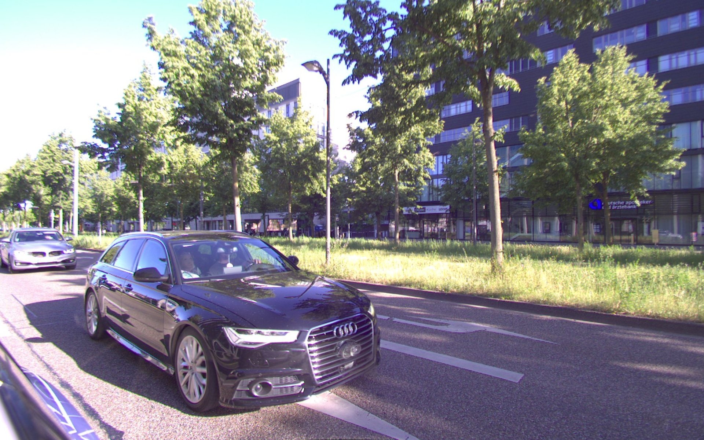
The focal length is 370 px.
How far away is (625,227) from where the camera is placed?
38143 mm

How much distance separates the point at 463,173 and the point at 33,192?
45.3 meters

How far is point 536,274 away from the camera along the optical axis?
749cm

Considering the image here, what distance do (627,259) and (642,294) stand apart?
32.3 feet

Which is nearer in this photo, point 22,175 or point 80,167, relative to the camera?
point 80,167

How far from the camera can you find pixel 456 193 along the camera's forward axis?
101ft

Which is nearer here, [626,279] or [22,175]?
[626,279]

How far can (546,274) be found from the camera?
812cm

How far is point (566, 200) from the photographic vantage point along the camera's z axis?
84.9 ft

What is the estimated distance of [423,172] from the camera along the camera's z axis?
25346 millimetres

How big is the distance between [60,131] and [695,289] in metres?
44.7

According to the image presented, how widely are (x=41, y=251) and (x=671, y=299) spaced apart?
17106 millimetres

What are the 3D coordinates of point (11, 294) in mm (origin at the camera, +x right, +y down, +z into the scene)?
(-7505, 1644, 8197)

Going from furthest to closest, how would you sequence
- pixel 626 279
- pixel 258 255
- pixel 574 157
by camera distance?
pixel 574 157, pixel 626 279, pixel 258 255

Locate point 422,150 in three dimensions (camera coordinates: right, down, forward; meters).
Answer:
(5.04, -4.44, 24.39)

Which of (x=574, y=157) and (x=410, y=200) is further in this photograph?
(x=410, y=200)

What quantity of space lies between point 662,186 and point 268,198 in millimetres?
40199

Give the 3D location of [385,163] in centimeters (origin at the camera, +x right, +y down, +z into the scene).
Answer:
(250, -342, 2346)

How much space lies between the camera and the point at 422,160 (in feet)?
81.3

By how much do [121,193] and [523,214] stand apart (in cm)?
5733

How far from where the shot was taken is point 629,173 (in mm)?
23866

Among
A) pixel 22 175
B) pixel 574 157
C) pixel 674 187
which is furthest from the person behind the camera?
pixel 22 175

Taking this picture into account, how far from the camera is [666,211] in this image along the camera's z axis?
1315 inches
